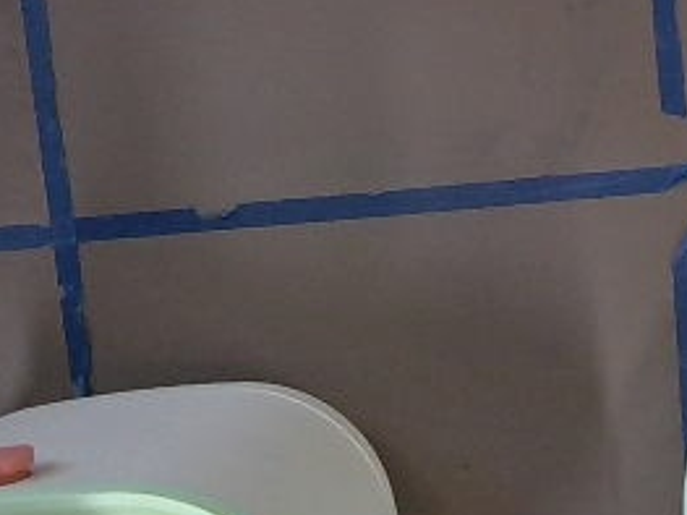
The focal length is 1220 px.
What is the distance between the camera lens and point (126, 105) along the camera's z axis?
19.52 inches

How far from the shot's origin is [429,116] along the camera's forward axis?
18.60 inches

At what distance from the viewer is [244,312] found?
1.644 feet

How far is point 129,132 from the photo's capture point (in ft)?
1.632

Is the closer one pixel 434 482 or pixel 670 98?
pixel 670 98

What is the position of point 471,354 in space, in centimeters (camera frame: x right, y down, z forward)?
(5.1, 3.9, 48.5)

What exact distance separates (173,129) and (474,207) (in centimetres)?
12.3

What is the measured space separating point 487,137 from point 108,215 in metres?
0.156

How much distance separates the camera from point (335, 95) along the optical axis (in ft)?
1.570

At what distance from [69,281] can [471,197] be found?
0.167m

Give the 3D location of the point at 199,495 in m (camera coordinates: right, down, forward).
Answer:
(-0.039, 0.066, 0.351)

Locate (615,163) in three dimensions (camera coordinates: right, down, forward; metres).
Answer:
(0.105, -0.036, 0.461)

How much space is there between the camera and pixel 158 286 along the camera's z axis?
1.662ft

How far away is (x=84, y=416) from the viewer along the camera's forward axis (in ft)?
1.474

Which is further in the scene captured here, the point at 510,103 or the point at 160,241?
the point at 160,241

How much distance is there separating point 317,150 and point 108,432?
136mm

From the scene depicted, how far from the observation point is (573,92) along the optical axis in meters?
0.460

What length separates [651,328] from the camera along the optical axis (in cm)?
46.9

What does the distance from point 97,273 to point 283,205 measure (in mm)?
81

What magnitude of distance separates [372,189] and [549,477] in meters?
0.136
